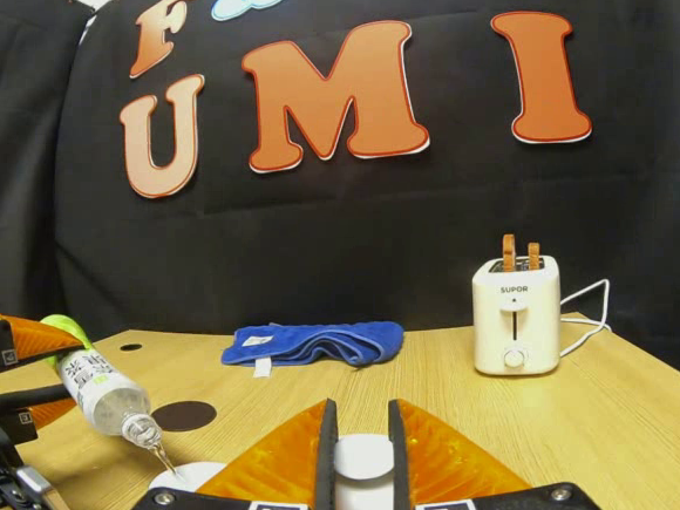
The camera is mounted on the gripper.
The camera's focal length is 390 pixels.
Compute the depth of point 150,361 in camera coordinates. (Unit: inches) 28.2
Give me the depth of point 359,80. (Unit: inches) 26.7
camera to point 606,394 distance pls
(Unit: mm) 339
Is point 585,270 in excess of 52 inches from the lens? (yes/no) No.
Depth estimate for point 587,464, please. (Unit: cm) 23.3
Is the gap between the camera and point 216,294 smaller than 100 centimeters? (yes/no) Yes.
